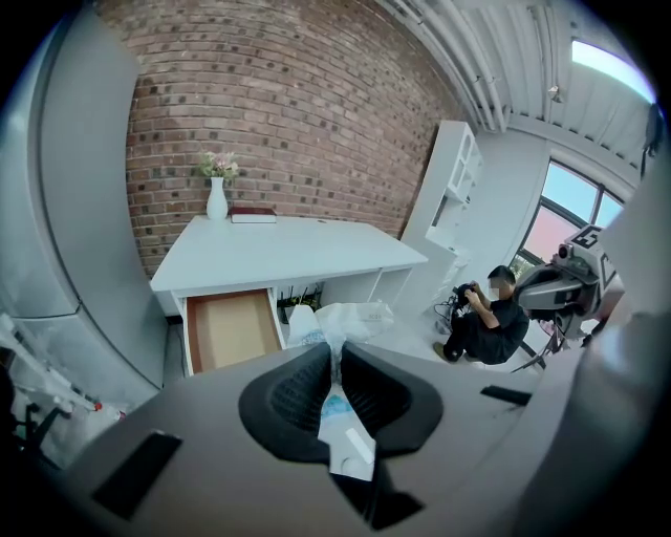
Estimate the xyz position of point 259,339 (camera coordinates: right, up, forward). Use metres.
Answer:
(-0.293, -0.288, 0.545)

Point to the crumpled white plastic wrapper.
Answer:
(345, 319)

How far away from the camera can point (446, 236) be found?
6.344 ft

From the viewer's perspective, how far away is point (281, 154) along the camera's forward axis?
80.0cm

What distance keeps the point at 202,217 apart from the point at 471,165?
8.695 feet

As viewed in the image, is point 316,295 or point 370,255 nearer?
point 370,255

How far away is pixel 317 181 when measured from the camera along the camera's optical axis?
1.008 metres

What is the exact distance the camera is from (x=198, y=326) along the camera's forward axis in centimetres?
46.9

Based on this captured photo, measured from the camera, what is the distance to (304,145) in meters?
0.832

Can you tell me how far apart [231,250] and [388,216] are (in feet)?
4.807

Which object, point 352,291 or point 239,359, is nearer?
point 239,359

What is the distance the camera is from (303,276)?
50.6 cm

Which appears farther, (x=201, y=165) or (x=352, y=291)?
(x=352, y=291)

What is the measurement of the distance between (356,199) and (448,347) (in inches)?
59.81

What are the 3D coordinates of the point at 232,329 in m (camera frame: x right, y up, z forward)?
(-0.399, -0.252, 0.524)

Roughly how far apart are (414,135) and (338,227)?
1204 millimetres

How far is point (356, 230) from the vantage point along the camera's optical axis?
3.731ft

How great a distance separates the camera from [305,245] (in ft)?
2.271
